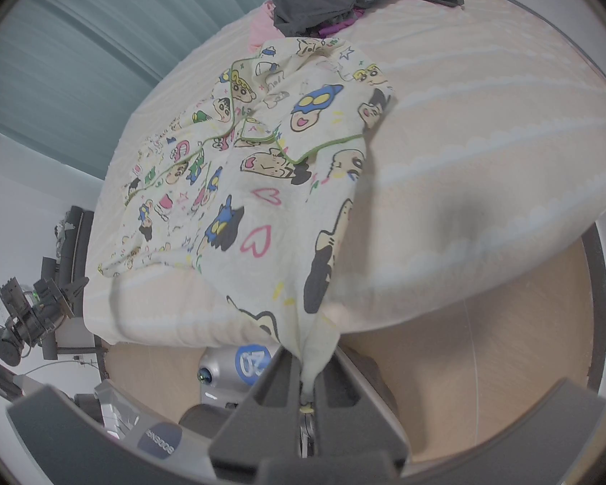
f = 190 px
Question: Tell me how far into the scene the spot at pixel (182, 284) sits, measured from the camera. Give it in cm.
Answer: about 21 cm

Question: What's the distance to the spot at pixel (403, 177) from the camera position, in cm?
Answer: about 13 cm

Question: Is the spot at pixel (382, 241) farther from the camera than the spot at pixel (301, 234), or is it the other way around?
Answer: the spot at pixel (382, 241)

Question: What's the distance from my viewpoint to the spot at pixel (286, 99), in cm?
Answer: about 21 cm

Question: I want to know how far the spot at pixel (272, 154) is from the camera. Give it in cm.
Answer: about 16 cm

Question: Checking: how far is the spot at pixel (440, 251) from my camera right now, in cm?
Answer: about 11 cm

